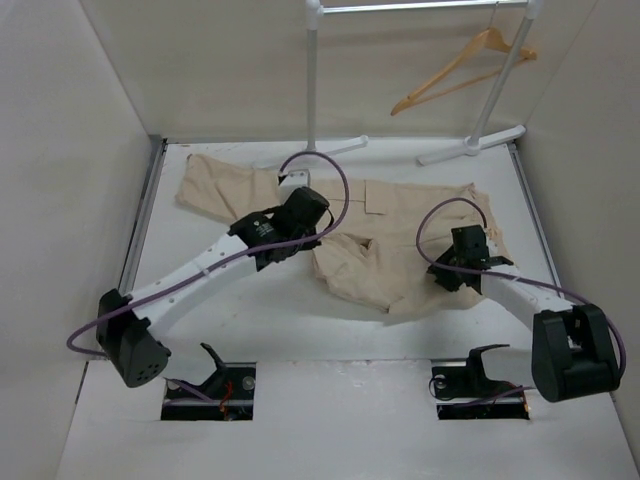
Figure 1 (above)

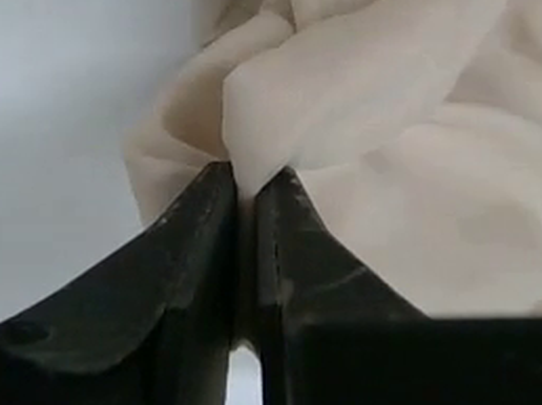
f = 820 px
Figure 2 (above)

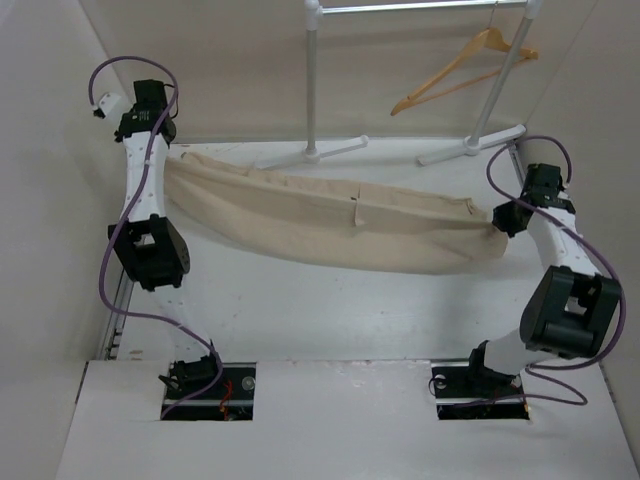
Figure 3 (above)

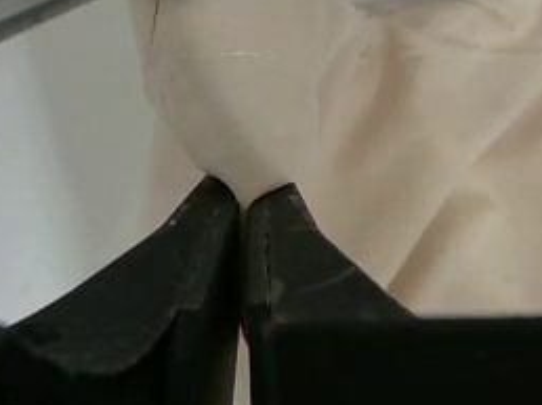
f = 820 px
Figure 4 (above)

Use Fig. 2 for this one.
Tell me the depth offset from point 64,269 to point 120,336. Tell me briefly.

I'd say -0.244m.

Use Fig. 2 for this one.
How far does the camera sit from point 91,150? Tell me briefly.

Somewhere near 0.309m.

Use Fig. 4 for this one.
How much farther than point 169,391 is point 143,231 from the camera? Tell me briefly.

0.304m more distance.

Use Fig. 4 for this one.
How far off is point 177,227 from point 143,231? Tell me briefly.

0.265m

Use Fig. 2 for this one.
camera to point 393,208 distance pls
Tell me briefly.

About 0.258m from the camera.

